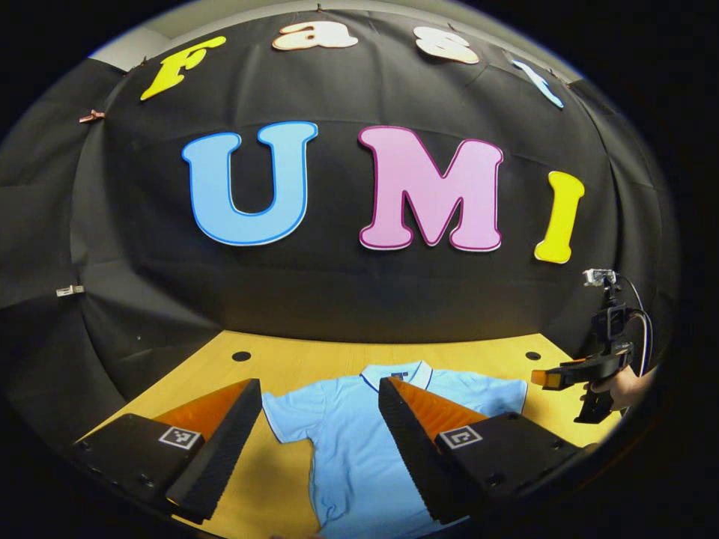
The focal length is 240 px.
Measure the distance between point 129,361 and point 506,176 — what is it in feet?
4.09

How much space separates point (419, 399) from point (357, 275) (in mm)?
442

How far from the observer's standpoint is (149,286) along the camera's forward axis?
1.662 feet

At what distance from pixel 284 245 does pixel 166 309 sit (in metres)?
0.46

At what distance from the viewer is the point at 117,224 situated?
16.71 inches

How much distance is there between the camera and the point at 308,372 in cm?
49.1

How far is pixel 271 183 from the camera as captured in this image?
1.497ft

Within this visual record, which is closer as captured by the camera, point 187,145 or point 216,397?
point 216,397

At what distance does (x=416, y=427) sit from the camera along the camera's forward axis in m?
0.09

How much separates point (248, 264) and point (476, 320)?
0.63m

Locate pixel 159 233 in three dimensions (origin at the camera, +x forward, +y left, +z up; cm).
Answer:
(46.6, 52.4, 11.7)

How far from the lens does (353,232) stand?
1.667 ft

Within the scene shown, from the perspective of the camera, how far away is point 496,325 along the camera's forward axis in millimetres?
622

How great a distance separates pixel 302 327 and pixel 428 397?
0.55m

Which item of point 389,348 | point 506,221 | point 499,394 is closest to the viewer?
point 499,394

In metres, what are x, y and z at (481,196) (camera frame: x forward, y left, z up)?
(0.486, -0.290, 0.190)

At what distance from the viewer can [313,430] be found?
318mm

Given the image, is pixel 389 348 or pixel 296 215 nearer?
pixel 296 215

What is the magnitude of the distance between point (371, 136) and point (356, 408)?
0.62m

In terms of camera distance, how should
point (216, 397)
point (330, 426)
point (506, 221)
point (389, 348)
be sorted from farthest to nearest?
point (389, 348)
point (506, 221)
point (330, 426)
point (216, 397)

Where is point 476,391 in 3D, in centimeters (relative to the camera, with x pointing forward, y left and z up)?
(41.0, -26.6, -28.8)

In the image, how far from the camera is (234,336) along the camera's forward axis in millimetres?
625
